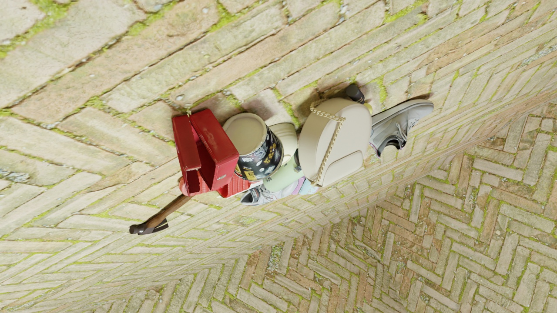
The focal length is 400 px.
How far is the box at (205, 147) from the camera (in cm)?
82.0
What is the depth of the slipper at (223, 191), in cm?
110.7
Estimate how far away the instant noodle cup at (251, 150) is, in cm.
88.7
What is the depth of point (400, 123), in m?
1.218
